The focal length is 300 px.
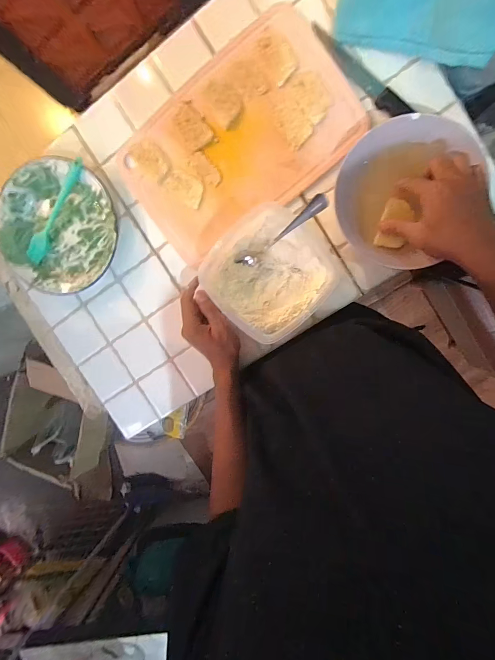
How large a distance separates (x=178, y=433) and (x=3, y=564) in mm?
1375

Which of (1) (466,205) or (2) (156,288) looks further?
(2) (156,288)

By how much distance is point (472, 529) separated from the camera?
1.098 feet

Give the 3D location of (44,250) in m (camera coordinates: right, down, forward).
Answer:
(-0.350, -0.137, 0.526)

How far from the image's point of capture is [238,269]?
0.47m

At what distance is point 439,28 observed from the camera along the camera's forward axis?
0.37 m

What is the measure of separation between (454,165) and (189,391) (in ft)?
1.68

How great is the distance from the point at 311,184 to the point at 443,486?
46.0 cm

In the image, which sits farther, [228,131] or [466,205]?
[228,131]

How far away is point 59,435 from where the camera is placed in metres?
0.89

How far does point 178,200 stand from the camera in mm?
481

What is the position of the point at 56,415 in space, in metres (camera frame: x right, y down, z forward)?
(-0.563, 0.254, 0.898)

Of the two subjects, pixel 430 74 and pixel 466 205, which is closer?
pixel 466 205

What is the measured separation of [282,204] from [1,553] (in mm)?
2119

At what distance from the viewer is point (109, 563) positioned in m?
1.14

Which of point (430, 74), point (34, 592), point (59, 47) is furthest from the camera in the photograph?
point (34, 592)

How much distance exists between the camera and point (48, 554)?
5.162ft

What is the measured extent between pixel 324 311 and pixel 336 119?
0.928ft

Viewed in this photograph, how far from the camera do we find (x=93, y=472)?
62.52 inches

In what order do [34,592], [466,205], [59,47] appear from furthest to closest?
[34,592] → [59,47] → [466,205]

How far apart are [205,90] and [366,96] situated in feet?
0.78

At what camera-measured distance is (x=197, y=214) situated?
0.48m

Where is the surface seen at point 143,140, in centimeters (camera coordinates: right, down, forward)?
(-16.5, -30.4, 48.0)
